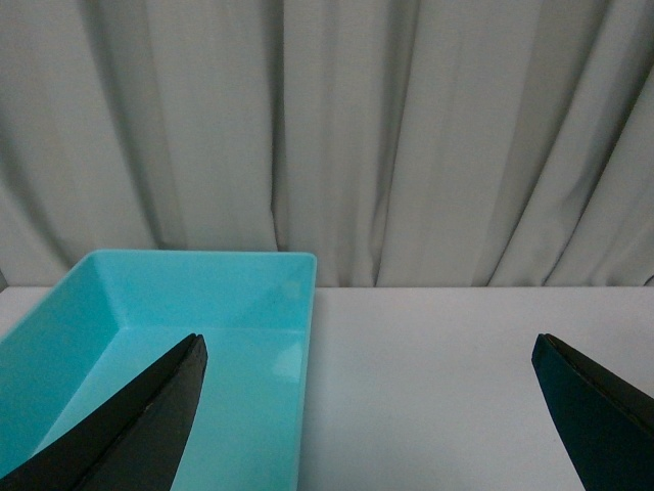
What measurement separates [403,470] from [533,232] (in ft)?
1.03

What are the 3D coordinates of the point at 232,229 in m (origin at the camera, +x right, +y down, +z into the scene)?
(-0.112, -0.026, 0.485)

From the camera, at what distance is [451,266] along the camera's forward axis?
519 millimetres

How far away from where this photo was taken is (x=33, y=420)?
0.34 m

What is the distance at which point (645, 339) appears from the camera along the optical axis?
46.4 centimetres

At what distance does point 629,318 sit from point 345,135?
0.41 m

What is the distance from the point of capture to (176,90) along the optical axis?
0.39 meters

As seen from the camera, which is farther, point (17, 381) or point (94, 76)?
point (94, 76)

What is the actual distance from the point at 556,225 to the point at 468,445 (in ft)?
0.93

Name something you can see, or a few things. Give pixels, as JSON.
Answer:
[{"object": "turquoise bin", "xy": [60, 348]}]

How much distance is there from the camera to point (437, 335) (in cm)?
46.8

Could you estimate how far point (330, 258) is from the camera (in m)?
0.52

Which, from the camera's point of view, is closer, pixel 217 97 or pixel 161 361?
pixel 161 361

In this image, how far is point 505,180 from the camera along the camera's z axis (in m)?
0.46

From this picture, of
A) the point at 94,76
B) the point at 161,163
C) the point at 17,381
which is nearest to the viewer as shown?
the point at 17,381

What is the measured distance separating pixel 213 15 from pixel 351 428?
38.6 centimetres

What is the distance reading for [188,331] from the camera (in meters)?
0.47

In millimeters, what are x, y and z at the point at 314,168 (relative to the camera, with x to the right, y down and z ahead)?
(-13, -88, 435)
